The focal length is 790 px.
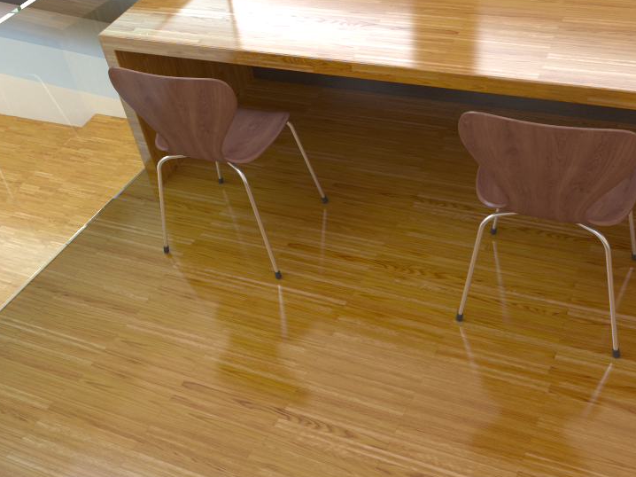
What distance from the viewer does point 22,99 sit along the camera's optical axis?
7.62 feet

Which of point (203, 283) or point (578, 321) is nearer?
point (578, 321)

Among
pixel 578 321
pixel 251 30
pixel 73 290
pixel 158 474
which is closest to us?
pixel 158 474

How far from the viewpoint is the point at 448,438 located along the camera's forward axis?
1.92 meters

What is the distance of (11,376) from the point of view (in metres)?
2.26

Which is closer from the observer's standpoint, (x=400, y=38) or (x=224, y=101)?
(x=224, y=101)

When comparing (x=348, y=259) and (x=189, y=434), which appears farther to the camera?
(x=348, y=259)

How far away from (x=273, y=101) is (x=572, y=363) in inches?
63.7

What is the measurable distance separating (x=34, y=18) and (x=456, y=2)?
124cm

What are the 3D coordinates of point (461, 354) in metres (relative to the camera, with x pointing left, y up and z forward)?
(-0.38, -0.30, 2.09)

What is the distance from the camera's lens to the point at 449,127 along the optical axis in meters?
2.83

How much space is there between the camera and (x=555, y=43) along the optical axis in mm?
2016

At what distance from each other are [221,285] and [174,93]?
2.13 feet

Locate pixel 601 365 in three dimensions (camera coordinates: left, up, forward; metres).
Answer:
(-0.72, -0.32, 2.01)

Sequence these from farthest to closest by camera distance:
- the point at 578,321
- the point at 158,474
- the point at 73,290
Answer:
the point at 73,290 → the point at 578,321 → the point at 158,474

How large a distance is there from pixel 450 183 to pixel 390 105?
52 cm

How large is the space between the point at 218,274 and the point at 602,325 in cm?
112

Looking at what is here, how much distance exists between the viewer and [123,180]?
2.81m

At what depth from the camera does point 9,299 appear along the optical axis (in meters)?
2.48

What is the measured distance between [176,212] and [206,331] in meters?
0.57

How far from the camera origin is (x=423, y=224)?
2471mm

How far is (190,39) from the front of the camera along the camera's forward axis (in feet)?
7.58

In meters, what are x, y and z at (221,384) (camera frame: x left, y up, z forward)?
(0.26, -0.39, 2.13)
